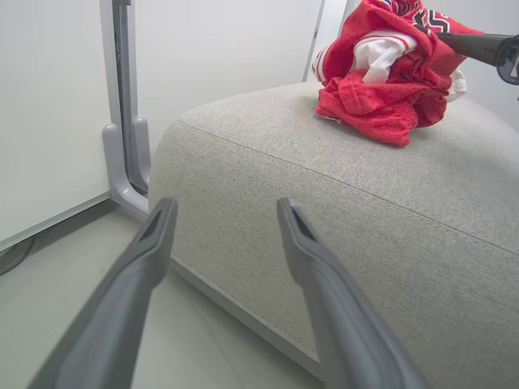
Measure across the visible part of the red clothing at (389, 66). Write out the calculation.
Actual size ≈ 14.1 cm
Opposite edges: (334, 41), (447, 93)
Size in the image = sqrt((447 - 334)^2 + (93 - 41)^2) = 124 px
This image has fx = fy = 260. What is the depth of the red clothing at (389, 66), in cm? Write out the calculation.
Depth = focal length * actual size / size in the image = 260 * 14.1 / 124 = 29.6 cm
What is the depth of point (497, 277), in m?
0.200
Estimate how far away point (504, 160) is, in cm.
29.2
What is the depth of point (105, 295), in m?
0.064
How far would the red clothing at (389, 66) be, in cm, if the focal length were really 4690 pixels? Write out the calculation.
Depth = focal length * actual size / size in the image = 4690 * 14.1 / 124 = 533.3 cm
